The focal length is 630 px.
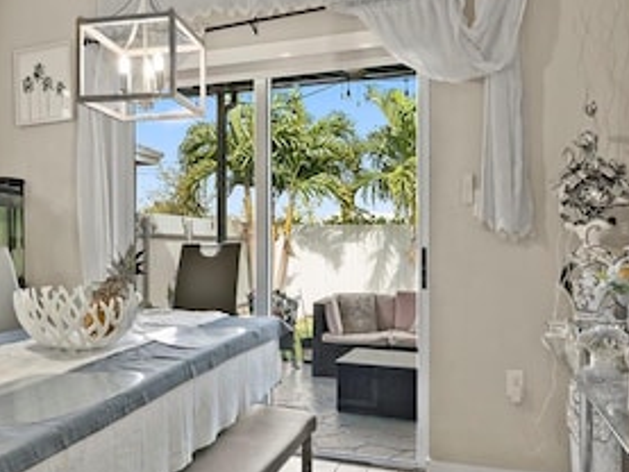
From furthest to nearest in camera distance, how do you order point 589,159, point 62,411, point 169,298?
point 169,298, point 589,159, point 62,411

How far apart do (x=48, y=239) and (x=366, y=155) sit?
2.04 metres

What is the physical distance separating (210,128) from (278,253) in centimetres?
85

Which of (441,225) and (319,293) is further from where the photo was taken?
(319,293)

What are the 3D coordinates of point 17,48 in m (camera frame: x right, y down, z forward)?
(-1.92, -1.21, 3.88)

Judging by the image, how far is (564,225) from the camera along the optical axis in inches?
113

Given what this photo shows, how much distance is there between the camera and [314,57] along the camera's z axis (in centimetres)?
344

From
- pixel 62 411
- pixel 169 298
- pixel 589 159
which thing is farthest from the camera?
pixel 169 298

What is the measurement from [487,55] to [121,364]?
2185mm

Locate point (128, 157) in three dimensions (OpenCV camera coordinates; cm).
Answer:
(-116, -48, 378)

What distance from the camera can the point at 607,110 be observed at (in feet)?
9.63

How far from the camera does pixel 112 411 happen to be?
4.60 ft

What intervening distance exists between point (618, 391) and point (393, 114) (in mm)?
2421

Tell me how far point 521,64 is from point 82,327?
2.27m

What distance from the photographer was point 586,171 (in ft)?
8.98

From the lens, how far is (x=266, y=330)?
8.02 ft

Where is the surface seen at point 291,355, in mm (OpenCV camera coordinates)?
(-165, 753, 4024)

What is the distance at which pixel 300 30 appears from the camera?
3.40m

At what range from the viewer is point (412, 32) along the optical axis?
309 cm

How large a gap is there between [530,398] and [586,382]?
5.70 feet

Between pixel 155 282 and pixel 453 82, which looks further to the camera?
pixel 155 282

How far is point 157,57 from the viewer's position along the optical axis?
2144mm

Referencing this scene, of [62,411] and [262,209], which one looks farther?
[262,209]
